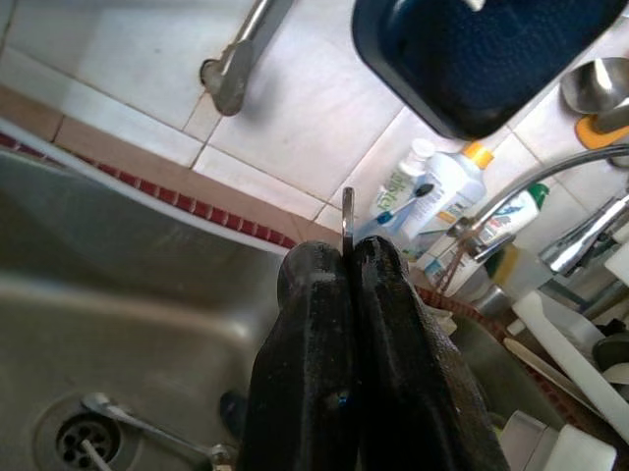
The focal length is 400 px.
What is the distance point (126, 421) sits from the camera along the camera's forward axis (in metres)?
0.356

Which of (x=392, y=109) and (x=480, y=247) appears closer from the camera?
(x=392, y=109)

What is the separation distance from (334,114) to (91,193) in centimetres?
27.6

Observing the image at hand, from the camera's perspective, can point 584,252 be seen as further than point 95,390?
Yes

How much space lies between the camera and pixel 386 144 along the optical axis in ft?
1.728

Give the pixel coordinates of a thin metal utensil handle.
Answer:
(346, 211)

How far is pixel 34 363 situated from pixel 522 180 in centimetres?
69.4

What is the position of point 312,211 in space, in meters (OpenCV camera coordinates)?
(-0.008, -0.036, 0.550)

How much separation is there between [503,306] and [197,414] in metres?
0.592

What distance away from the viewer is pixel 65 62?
1.130ft

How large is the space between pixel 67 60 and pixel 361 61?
29.1 cm

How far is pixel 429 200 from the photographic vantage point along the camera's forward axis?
20.89 inches

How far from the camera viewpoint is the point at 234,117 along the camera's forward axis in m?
0.429

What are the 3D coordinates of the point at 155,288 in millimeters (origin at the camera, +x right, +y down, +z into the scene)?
(-177, 57, 430)

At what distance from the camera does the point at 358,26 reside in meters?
0.411

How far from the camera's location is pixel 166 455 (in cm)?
35.7

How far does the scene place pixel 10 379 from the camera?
1.070 ft

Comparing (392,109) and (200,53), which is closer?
(200,53)
